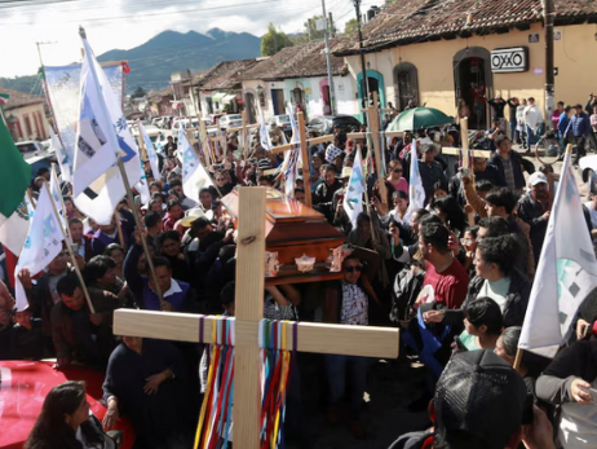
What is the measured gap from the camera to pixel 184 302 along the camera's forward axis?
4.57 m

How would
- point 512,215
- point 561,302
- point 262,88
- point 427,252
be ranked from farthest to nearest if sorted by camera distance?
point 262,88
point 512,215
point 427,252
point 561,302

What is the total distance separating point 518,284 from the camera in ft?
11.5

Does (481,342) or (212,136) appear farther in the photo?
(212,136)

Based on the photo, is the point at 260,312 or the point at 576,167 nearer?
the point at 260,312

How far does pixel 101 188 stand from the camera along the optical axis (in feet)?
17.0

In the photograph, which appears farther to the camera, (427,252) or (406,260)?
(406,260)

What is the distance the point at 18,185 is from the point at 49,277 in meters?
0.88

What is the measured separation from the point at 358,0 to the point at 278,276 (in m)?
24.0

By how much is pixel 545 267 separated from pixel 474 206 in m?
3.81

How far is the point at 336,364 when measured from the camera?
4.21 meters

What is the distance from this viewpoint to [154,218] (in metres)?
6.06

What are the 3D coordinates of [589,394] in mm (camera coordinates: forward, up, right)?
(2226, -674, 1159)

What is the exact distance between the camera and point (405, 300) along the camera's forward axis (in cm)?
466

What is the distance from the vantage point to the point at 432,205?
582 cm

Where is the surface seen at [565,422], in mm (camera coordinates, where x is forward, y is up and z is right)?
(2532, -897, 1210)

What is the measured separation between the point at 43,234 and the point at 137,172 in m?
0.98

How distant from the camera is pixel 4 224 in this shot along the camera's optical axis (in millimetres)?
4836

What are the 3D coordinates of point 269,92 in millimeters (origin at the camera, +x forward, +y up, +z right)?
(38903, 9076, -2011)

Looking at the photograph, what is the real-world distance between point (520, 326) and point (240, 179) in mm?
8613

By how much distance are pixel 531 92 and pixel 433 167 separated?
11.8m

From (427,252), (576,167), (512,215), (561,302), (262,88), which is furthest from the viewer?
(262,88)

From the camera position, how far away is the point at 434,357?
13.5 feet
